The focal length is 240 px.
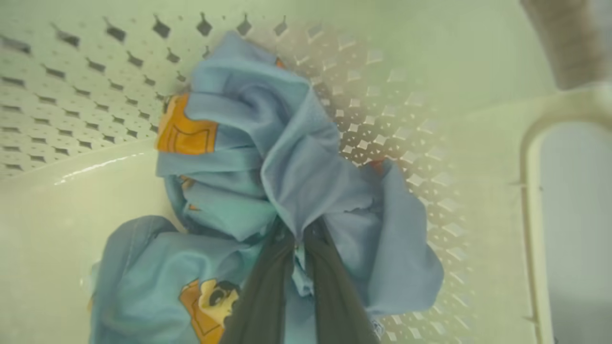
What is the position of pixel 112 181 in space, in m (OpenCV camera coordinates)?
(-0.148, 0.012, 0.177)

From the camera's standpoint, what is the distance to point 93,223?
0.175m

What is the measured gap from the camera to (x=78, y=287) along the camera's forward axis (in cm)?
17.2

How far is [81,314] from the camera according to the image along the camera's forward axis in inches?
6.77

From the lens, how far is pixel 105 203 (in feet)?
0.582

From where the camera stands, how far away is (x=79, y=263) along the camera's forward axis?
17.3cm

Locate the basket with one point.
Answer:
[72, 95]

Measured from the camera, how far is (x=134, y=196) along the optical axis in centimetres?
18.3

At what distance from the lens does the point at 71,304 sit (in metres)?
0.169

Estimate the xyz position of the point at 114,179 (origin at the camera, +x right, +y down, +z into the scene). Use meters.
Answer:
(-0.146, 0.010, 0.177)

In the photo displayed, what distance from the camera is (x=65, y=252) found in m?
0.170

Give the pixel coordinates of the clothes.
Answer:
[287, 158]
